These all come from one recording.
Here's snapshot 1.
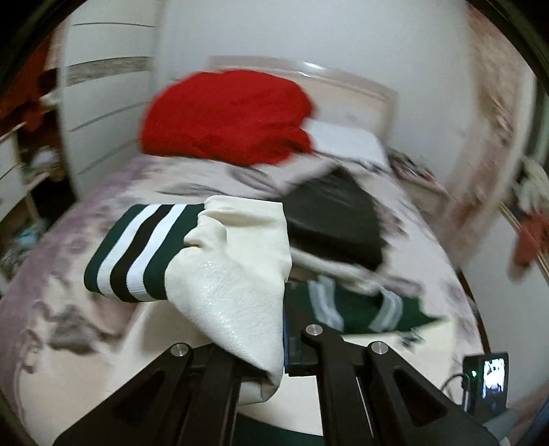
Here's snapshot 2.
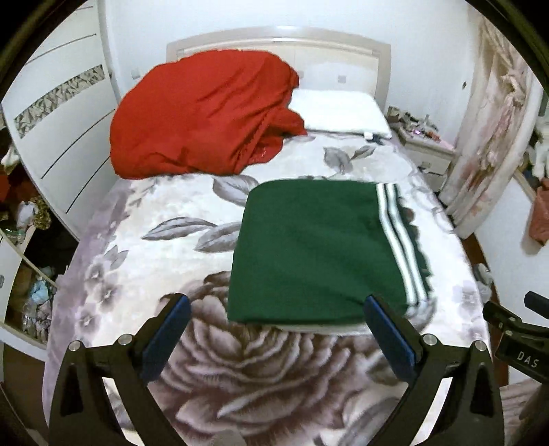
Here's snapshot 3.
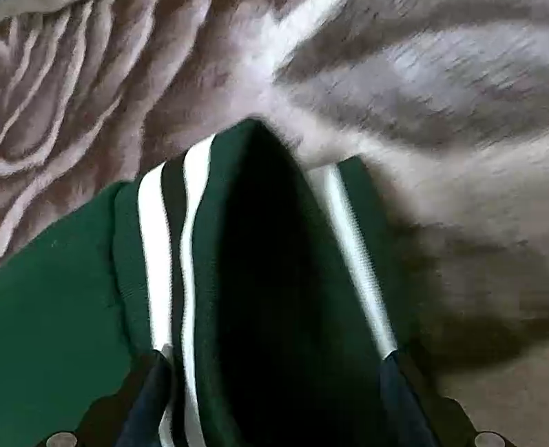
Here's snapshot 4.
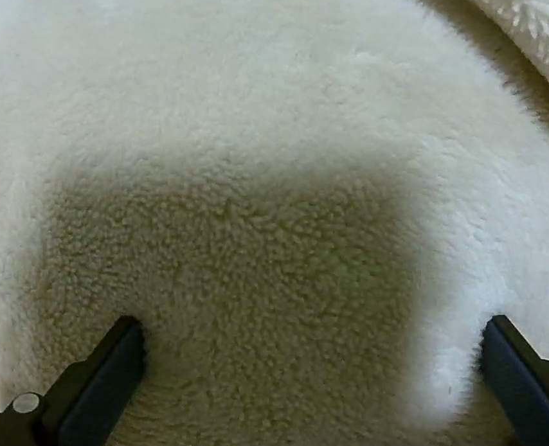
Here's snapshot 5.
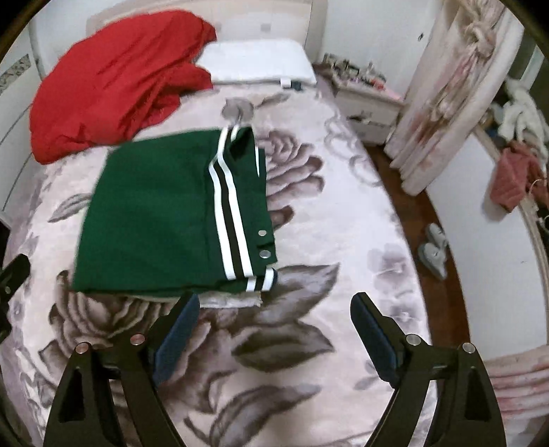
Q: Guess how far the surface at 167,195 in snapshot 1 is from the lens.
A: about 387 mm
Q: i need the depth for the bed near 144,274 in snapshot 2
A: about 494 mm
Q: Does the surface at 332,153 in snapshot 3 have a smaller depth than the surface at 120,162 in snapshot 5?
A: yep
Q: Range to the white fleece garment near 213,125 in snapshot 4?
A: about 104 mm
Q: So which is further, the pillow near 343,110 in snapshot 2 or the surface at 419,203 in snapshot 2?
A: the pillow near 343,110 in snapshot 2
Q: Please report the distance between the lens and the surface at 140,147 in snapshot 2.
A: about 683 mm
